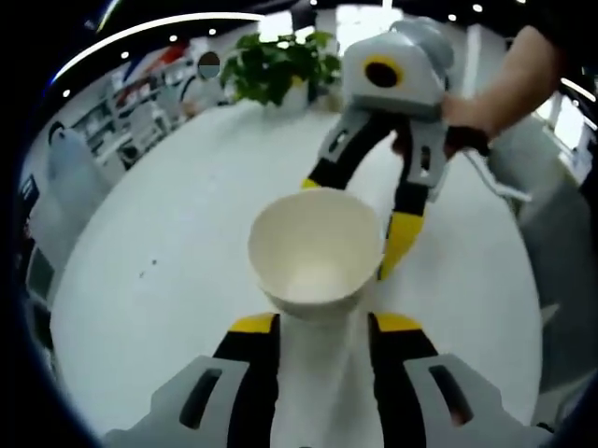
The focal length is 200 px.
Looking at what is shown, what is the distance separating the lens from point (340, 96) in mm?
505

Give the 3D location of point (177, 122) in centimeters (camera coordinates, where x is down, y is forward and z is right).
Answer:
(-94.9, 122.0, -126.5)

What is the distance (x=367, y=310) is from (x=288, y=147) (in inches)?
14.00

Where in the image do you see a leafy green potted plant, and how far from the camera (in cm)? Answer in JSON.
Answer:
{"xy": [280, 70], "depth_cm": 38.3}

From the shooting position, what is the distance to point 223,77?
0.35 m

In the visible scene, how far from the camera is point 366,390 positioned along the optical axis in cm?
13.1

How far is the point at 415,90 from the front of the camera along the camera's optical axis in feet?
0.32

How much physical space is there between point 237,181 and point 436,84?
329mm

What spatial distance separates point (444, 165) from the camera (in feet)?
0.38

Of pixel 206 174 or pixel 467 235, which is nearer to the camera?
pixel 467 235

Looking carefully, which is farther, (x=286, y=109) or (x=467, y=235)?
(x=286, y=109)

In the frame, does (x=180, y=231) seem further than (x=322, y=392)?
Yes

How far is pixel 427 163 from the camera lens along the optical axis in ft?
0.41

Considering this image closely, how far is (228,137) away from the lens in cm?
47.8

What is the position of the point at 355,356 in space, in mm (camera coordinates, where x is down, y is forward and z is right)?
(115, 154, 32)

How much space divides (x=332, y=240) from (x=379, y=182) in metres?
0.21

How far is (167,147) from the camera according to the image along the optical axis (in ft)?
1.74

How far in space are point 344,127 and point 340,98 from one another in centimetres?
47.8
